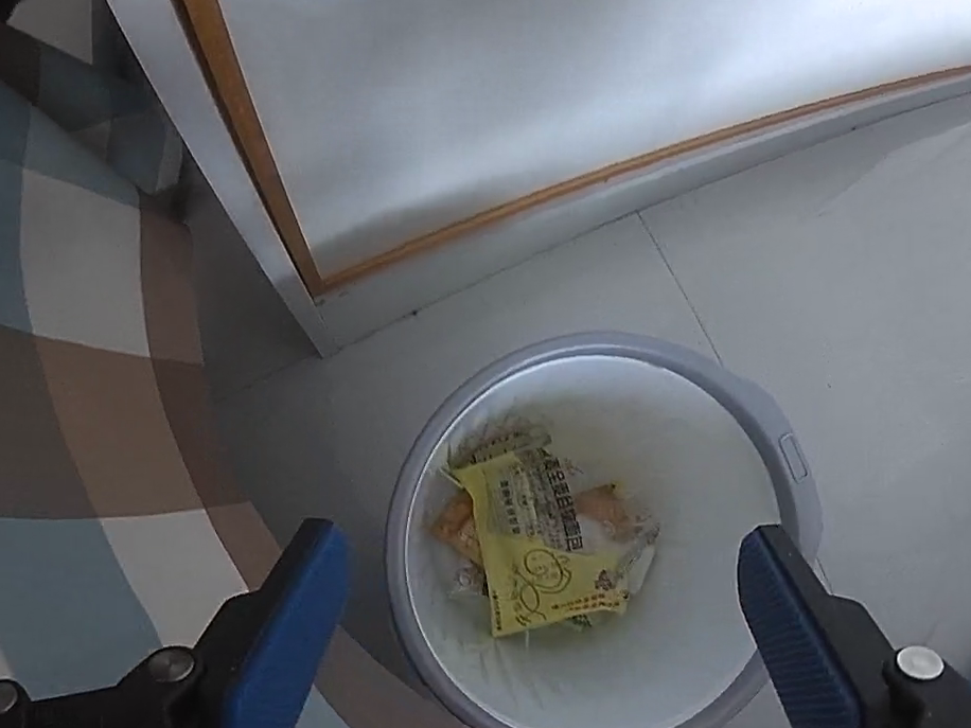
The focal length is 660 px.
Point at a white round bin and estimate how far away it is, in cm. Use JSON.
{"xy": [649, 415], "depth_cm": 39.3}
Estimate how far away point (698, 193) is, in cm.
59.2
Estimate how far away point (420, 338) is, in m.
0.532
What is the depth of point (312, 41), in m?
0.191
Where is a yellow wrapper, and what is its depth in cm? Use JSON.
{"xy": [543, 573], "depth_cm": 45.3}
